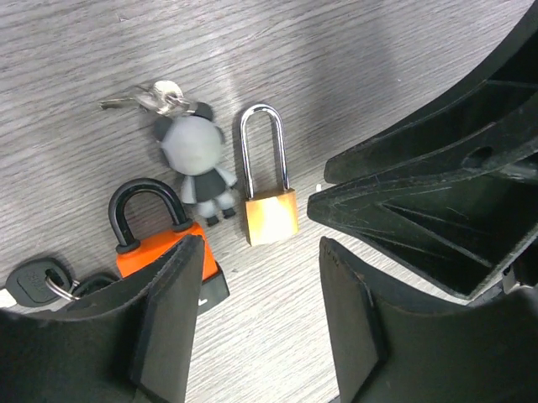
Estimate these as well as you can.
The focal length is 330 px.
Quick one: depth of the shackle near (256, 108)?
about 16 cm
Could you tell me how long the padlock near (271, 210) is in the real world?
about 7 cm
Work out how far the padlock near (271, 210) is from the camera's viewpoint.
about 18 cm
